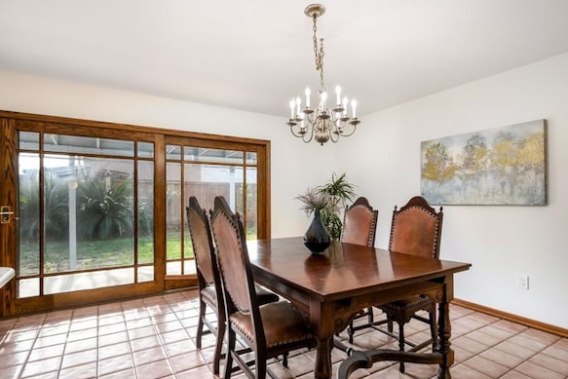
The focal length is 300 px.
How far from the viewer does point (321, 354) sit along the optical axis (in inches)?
53.9

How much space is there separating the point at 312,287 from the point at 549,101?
110 inches

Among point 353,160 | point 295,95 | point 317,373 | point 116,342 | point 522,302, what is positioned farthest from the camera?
point 353,160

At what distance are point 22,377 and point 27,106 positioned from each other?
2.39m

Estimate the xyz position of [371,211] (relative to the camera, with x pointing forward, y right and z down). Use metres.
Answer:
(2.70, 0.79, 0.20)

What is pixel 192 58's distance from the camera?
2560 millimetres

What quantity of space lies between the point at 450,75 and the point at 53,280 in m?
4.50

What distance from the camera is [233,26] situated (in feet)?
6.82

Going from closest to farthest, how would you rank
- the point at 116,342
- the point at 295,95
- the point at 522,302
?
1. the point at 116,342
2. the point at 522,302
3. the point at 295,95

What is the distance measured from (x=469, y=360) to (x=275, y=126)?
3.41 meters

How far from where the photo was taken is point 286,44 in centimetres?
232

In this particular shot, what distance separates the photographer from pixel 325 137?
2220 millimetres

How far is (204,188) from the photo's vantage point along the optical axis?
3.85m

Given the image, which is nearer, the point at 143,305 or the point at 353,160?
the point at 143,305

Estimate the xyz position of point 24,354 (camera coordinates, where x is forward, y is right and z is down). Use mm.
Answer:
(2124, -1876, 1191)

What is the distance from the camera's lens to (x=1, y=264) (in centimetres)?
271

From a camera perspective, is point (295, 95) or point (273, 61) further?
point (295, 95)

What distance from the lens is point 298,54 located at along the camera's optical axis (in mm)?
2477

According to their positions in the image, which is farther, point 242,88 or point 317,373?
point 242,88

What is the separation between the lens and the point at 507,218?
9.41 ft

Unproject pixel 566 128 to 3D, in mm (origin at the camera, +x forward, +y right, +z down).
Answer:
(2513, 2349, -512)

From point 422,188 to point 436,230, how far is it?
1493mm

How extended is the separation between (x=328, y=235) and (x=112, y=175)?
2585mm
